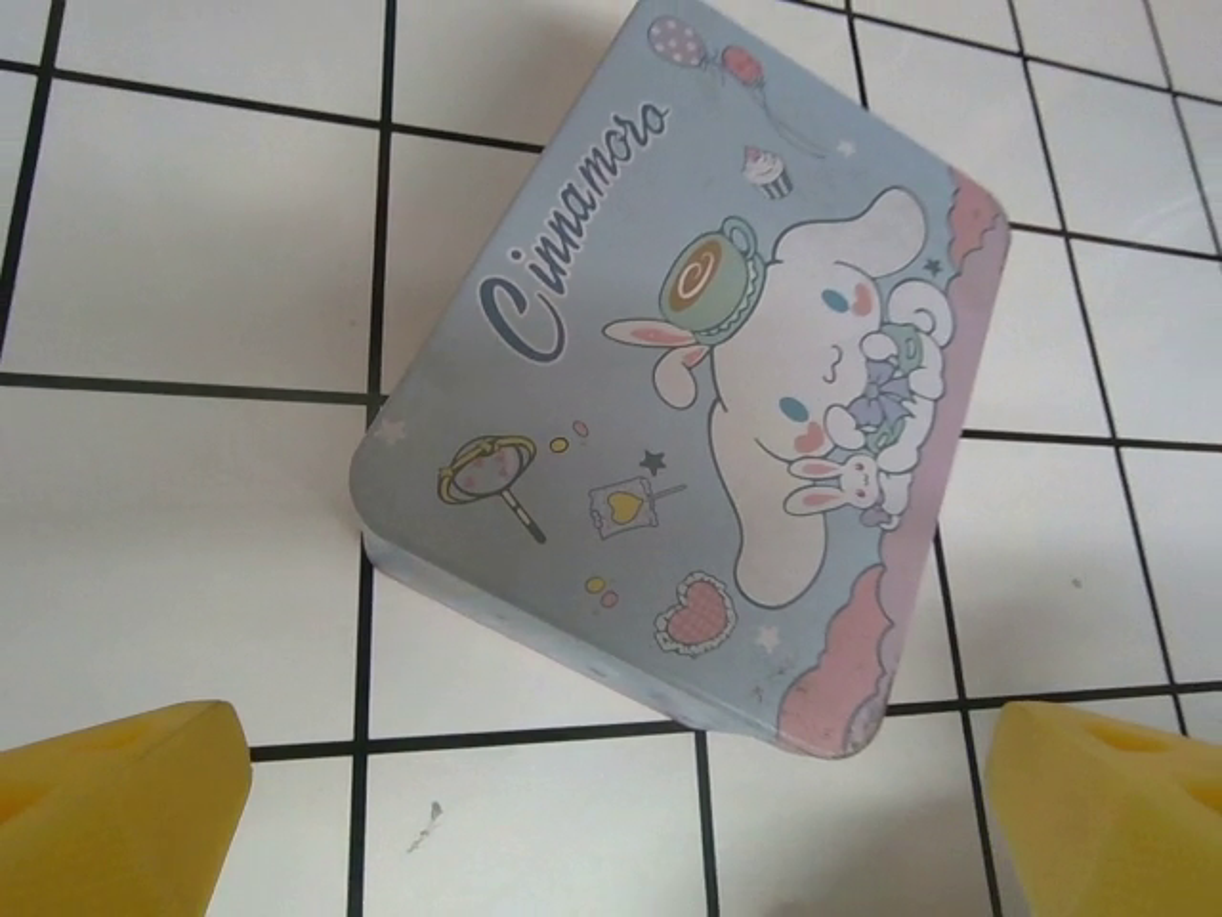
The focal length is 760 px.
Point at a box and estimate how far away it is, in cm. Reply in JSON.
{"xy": [659, 453], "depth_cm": 16.9}
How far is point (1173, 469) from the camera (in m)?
0.322
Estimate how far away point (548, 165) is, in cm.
18.1
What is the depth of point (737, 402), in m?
0.178
